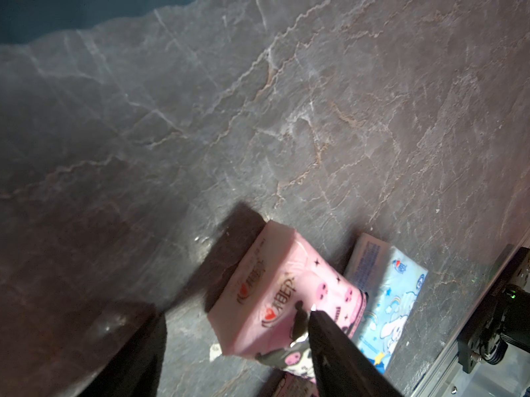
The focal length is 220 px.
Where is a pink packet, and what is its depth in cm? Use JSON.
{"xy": [283, 283], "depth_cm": 9.0}
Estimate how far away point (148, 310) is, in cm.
9.4
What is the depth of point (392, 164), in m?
0.157
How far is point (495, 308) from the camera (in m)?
0.301
